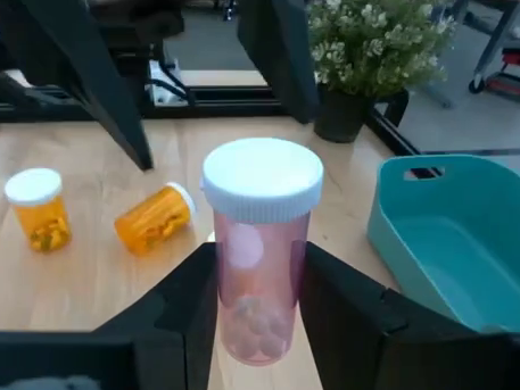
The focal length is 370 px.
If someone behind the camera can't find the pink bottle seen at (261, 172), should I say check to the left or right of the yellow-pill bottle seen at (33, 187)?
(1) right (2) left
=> (1) right
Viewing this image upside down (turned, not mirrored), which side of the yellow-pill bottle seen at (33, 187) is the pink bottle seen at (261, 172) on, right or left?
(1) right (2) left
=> (2) left
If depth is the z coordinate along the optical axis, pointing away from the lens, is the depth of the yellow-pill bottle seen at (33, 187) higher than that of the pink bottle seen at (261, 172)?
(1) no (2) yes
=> (2) yes
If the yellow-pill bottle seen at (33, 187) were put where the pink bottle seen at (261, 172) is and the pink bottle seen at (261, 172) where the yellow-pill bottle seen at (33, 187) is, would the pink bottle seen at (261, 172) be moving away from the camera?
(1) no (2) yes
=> (2) yes
